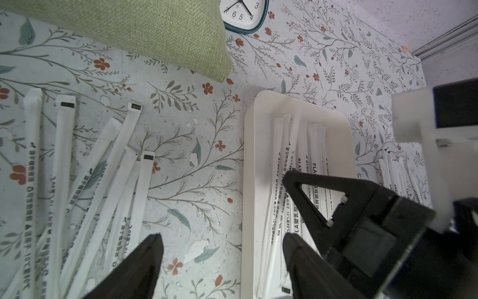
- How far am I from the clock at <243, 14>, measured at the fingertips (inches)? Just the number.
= 11
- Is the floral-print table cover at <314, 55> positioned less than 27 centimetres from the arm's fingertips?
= No.
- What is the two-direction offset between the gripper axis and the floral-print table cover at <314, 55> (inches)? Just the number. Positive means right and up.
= [7, 4]
